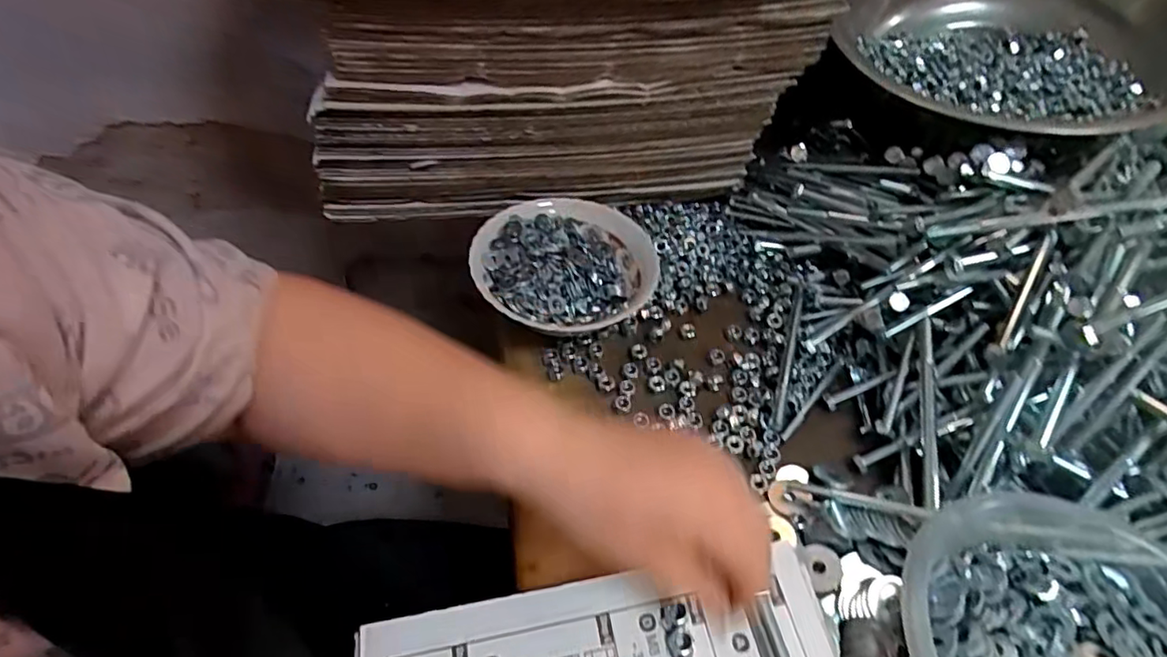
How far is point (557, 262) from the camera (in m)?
0.460
